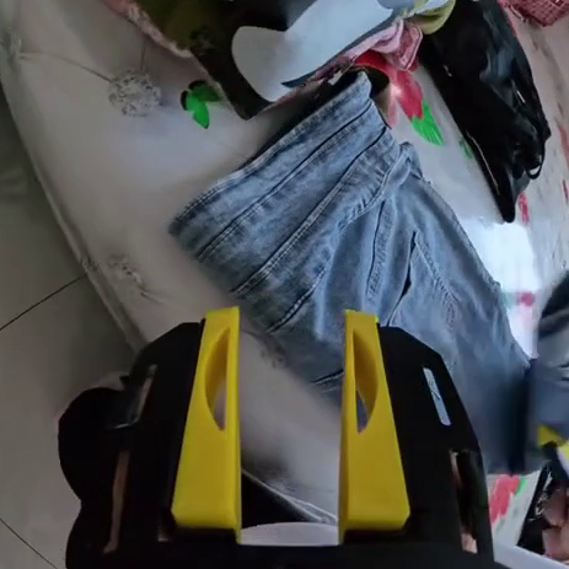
**Report the depth value at the spot at pixel (x=193, y=492). Write numbers in words.**
six centimetres

**Which is more close to camera, the spot at pixel (x=311, y=106) or the spot at pixel (x=391, y=481)?**
the spot at pixel (x=391, y=481)

**So how far away from us is the spot at pixel (x=325, y=92) in this picture? Write numbers in words.**
twenty-two centimetres

**Which has the lower depth value, the spot at pixel (x=331, y=284) or the spot at pixel (x=183, y=241)?**
the spot at pixel (x=183, y=241)

**Checking: how far is the spot at pixel (x=145, y=23) from my camera right now? Write numbers in words.**
seventeen centimetres

